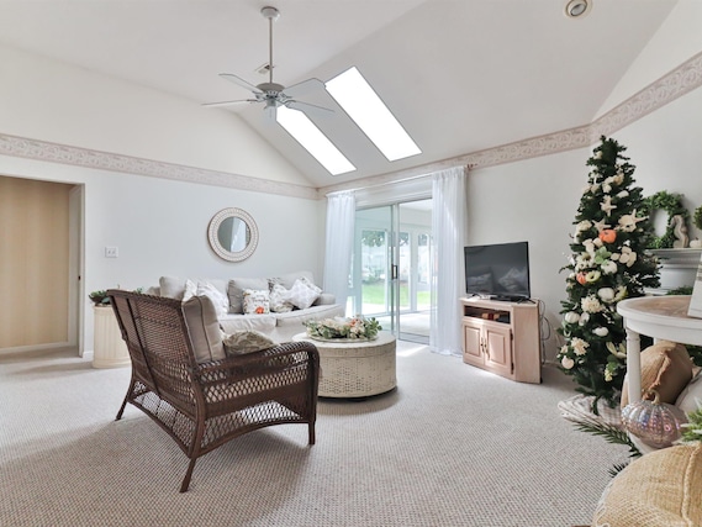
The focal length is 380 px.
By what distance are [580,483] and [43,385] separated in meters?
4.40

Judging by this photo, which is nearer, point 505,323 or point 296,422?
point 296,422

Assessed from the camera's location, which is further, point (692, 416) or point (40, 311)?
point (40, 311)

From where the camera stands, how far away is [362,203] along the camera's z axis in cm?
645

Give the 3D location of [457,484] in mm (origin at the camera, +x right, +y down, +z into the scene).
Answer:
(554, 1156, 2010)

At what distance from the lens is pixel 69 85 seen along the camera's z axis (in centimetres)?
448

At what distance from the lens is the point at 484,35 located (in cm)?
354

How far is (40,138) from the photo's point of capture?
4330 mm

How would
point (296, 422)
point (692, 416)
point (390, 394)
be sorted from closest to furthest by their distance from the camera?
1. point (692, 416)
2. point (296, 422)
3. point (390, 394)

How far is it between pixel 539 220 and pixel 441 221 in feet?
3.93

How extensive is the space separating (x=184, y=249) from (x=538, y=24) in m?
4.86

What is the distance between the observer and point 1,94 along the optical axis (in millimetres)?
4107

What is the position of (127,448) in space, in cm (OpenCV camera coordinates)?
(-140, 116, 237)

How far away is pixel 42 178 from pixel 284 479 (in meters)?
4.53

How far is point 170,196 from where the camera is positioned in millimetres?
5310

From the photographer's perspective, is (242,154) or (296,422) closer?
(296,422)

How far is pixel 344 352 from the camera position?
10.6 ft

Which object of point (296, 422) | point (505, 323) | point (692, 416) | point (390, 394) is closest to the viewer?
point (692, 416)

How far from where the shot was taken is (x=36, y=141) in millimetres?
4313

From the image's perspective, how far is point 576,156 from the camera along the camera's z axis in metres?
4.17

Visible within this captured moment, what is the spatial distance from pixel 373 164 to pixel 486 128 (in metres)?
1.86

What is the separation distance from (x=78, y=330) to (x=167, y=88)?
355 cm

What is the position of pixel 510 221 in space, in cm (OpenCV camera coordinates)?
(192, -51, 466)
